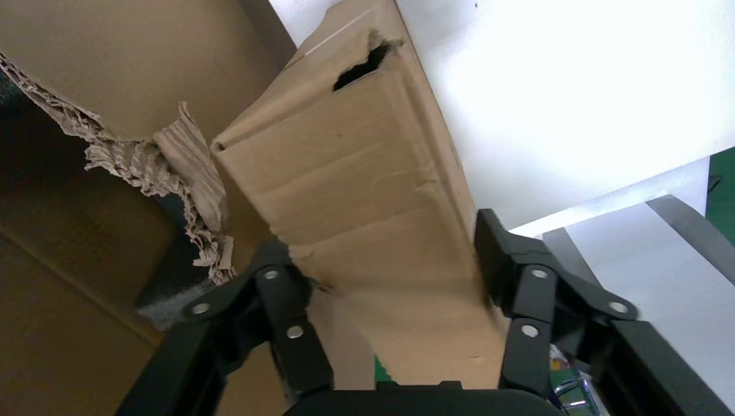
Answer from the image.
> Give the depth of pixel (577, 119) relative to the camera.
37.1 centimetres.
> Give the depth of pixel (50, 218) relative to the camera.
36.3 centimetres.
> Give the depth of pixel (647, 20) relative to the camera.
31.2 centimetres.
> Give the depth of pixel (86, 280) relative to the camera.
37.9 centimetres.
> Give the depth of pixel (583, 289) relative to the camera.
11.1 centimetres.
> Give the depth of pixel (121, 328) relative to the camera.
39.7 centimetres.
